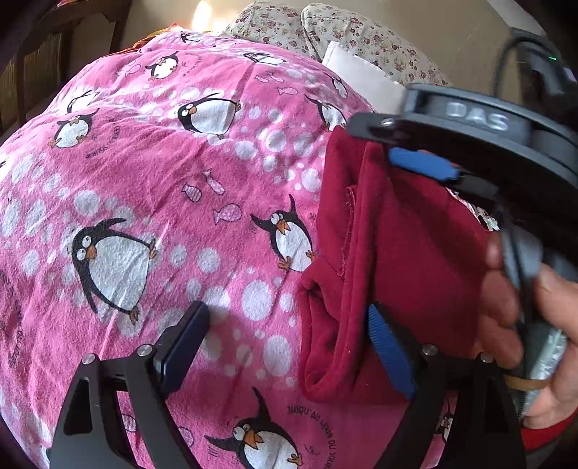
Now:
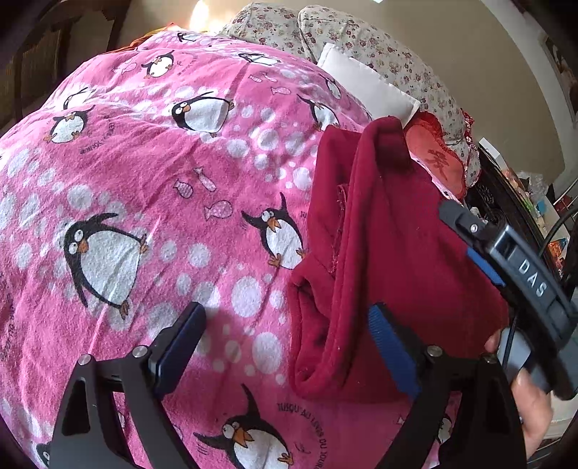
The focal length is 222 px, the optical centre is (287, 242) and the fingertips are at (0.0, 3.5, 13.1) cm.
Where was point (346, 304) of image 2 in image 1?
[355, 307]
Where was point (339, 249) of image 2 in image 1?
[349, 252]
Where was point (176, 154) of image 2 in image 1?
[183, 157]
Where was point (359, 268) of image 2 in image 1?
[368, 271]
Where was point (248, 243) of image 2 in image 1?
[257, 246]
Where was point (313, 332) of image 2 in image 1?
[323, 335]
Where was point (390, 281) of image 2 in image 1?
[397, 284]
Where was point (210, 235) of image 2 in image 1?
[219, 239]
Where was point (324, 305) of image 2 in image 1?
[334, 308]
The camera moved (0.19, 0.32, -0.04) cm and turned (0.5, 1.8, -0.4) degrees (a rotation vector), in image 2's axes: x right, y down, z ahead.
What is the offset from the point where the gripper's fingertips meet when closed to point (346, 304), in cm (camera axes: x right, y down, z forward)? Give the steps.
Match in image 1: (355, 307)
Lens distortion: small
Without the rotation = (355, 307) rotated by (-0.5, -1.8, 0.4) degrees = (347, 309)
Shift in y = 309 - 304 = 5 px, too small to triangulate
Estimated depth ≈ 10.9 cm
Right of the camera ≈ 3.1 cm
Down from the camera ≈ 3.2 cm
From the fingertips = (right, down, depth) - fingertips = (3.1, 3.2, 10.9) - (0.0, 3.5, 13.1) = (3.1, -0.3, -2.2) cm
Is that point where the fingertips would close? maybe
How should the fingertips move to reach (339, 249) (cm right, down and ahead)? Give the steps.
Match in image 1: (349, 252)
Lens distortion: small
Without the rotation = (349, 252) rotated by (-0.5, -1.8, 0.4) degrees = (341, 254)
Shift in y = 254 - 249 = 5 px, too small to triangulate
Estimated depth ≈ 12.8 cm
Right of the camera = (x - centre x) · depth / focal length = (339 - 287) · 12.8 / 222 = 3.0 cm
Down from the camera = (y - centre y) · depth / focal length = (249 - 242) · 12.8 / 222 = 0.4 cm
From the fingertips = (right, down, depth) - fingertips = (3.0, 0.4, 12.8) - (0.0, 3.5, 13.1) = (3.0, -3.1, -0.3) cm
Is that point where the fingertips would close? no
